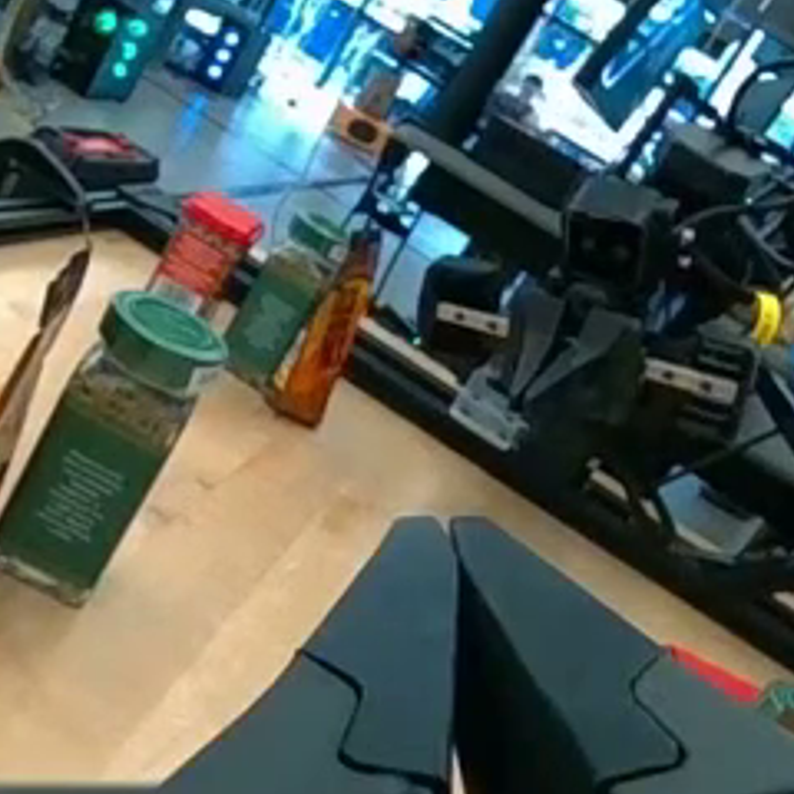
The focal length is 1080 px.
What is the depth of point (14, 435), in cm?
35.4
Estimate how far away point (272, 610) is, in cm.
44.1
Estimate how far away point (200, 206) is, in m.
0.636
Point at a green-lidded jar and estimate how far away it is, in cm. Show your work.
Position in the image: (133, 388)
Edges: (55, 418), (157, 473)
Size in pixels = √((157 - 55)² + (473 - 418)²) = 116 px
True size ≈ 4.0 cm
Depth = focal length · true size / size in pixels = 1080 · 4.0 / 116 = 37.2 cm
